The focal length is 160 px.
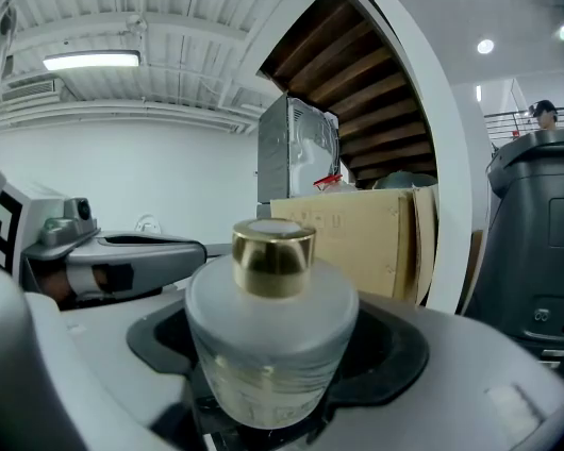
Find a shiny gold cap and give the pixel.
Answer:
[274,253]

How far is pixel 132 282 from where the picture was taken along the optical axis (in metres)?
0.078

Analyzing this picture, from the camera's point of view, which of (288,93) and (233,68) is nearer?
(288,93)

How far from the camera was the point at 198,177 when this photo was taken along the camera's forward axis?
7.518 feet

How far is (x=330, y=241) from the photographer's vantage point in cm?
42.3

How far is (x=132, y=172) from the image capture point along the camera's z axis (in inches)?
68.44

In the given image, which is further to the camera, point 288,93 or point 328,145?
point 328,145

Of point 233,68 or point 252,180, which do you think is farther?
point 252,180

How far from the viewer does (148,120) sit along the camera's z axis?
1.732m

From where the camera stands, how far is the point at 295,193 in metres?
1.013

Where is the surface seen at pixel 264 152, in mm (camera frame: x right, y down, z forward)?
(-143, -605, 1246)

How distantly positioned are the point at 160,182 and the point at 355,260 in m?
2.658

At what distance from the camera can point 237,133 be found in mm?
2568

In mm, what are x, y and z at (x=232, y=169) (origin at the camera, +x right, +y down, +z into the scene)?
(-855, -962, 2595)

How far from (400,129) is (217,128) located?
2.625 meters

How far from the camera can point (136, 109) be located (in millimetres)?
1391

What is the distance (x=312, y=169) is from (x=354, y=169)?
164.6 cm

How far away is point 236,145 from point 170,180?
1.284m
